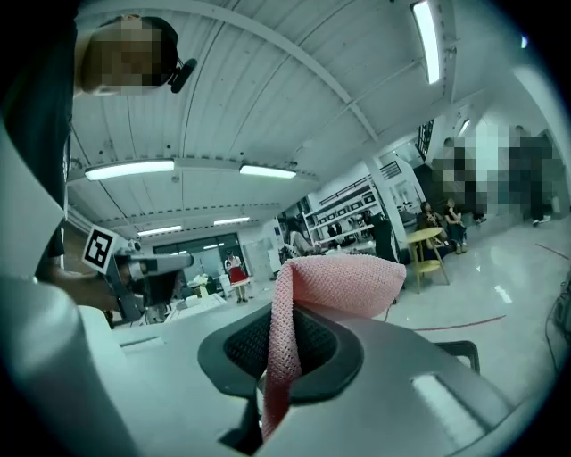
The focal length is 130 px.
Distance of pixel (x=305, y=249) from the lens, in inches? Around 73.7 inches.
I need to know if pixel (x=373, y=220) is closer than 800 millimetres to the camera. no
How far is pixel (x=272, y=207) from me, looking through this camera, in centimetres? It's about 487.0 centimetres away.
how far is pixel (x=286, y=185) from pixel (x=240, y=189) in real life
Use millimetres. 1347 millimetres
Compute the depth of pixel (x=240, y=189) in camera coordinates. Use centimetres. I'd say 324.1 centimetres.
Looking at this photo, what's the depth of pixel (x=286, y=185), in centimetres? Pixel (x=286, y=185) sits about 381.7 centimetres away.
